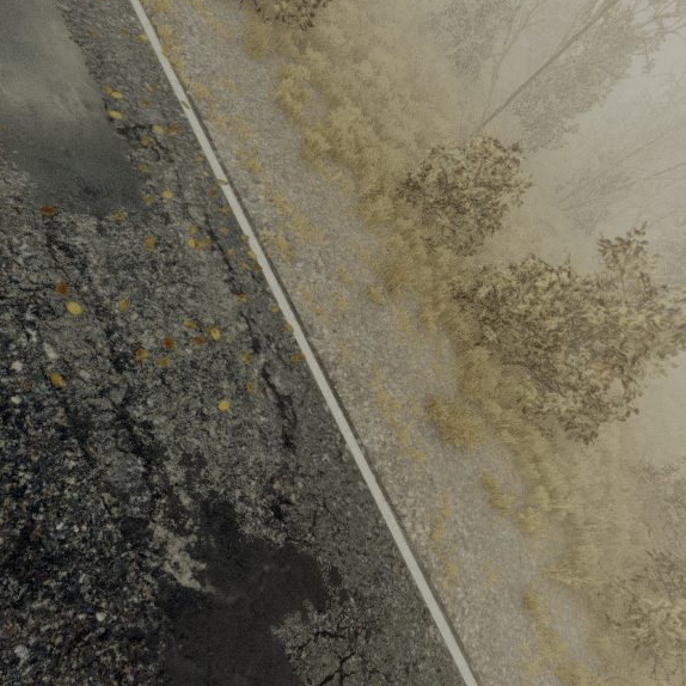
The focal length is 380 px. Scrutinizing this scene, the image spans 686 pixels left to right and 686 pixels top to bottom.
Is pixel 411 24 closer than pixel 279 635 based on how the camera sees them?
No

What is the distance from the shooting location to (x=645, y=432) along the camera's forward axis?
11.0 meters

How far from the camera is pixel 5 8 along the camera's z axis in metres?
4.73

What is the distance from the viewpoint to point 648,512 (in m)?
9.42

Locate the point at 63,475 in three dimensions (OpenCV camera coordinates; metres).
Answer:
(-2.48, 1.17, 3.28)

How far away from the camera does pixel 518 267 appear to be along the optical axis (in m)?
7.68

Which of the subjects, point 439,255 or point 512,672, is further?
point 439,255

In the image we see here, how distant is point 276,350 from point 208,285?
1.23m

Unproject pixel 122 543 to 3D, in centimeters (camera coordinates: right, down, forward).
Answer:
(-199, 180, 333)

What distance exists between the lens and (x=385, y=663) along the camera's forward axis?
4329mm

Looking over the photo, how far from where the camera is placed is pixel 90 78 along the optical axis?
508 cm

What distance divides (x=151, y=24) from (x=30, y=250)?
492 centimetres

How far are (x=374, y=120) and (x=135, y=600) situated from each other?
10.1 meters

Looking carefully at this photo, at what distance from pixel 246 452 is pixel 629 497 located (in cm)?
947

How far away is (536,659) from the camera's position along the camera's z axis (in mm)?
5894

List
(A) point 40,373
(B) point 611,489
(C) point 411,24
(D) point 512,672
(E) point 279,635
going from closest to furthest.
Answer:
1. (A) point 40,373
2. (E) point 279,635
3. (D) point 512,672
4. (B) point 611,489
5. (C) point 411,24

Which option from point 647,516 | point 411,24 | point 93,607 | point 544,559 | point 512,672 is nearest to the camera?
point 93,607

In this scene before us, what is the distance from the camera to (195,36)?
6996 mm

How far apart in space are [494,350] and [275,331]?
502cm

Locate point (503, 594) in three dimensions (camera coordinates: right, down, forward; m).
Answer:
(2.52, 3.97, 6.05)

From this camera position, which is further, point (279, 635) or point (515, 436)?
point (515, 436)

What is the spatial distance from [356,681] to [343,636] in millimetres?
447

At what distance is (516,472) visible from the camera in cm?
748
